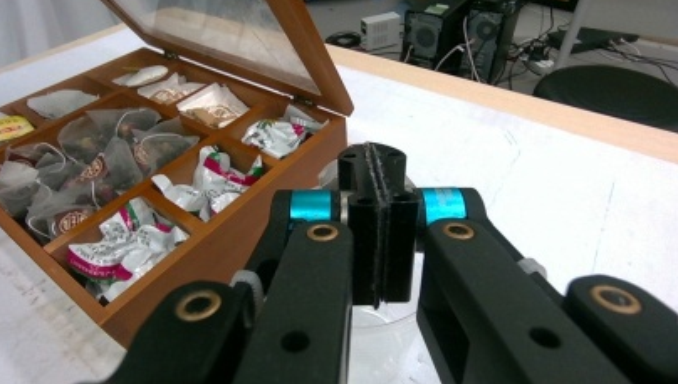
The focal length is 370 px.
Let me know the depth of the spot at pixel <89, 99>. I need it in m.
0.307
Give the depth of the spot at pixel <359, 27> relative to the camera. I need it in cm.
230.2
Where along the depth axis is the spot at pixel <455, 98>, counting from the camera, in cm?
37.5
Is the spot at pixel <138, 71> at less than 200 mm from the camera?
no
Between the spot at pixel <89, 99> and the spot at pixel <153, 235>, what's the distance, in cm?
18.2
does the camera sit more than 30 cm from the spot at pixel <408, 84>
yes
